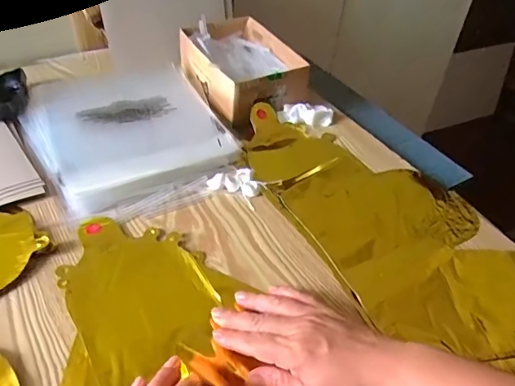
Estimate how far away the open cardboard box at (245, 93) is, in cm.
69.1
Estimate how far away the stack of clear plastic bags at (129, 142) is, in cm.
61.5
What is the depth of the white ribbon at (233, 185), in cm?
54.5
